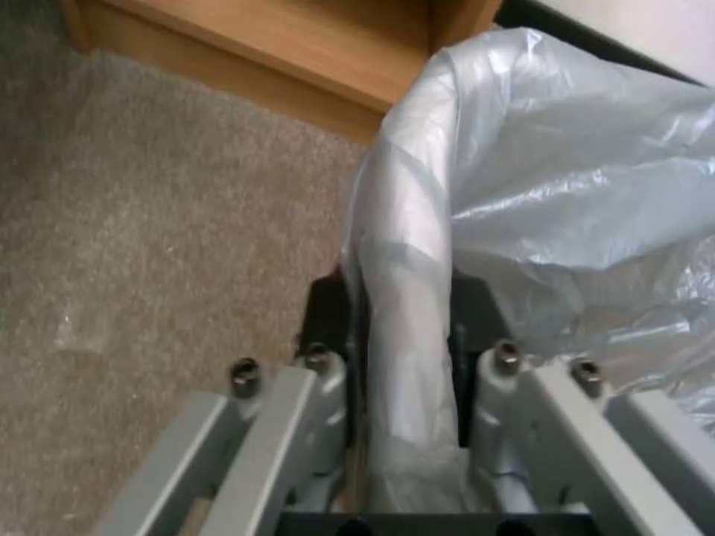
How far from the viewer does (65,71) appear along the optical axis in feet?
1.202

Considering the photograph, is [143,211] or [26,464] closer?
[26,464]

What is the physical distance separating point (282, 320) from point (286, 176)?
12.7 centimetres

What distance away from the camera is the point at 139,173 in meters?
0.358

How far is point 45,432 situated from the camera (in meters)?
0.276

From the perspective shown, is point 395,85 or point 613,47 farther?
point 613,47

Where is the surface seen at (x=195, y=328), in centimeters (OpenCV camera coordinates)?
(-14.9, 4.2, 33.0)

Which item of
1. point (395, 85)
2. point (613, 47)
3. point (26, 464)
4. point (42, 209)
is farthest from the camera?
point (613, 47)

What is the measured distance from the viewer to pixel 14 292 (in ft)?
0.976

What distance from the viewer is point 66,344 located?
0.298m

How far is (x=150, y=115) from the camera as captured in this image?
0.380 meters

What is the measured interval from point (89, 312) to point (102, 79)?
0.193 m

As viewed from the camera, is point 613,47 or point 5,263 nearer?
point 5,263

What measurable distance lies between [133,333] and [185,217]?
9.5 cm

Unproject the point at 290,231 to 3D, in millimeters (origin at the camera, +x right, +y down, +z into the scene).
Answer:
(-73, -28, 387)

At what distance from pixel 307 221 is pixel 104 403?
220mm

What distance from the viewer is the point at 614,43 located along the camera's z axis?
67.1 cm

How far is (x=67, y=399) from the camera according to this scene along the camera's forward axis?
0.286 metres

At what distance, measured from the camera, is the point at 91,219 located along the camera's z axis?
0.332 metres

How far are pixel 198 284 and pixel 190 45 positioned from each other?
19.0cm

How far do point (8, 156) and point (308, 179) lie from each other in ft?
0.907

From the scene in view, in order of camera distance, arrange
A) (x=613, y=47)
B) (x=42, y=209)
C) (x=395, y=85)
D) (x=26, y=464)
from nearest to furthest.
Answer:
(x=26, y=464)
(x=42, y=209)
(x=395, y=85)
(x=613, y=47)

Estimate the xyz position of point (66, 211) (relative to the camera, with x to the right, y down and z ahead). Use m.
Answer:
(-0.267, -0.038, 0.327)
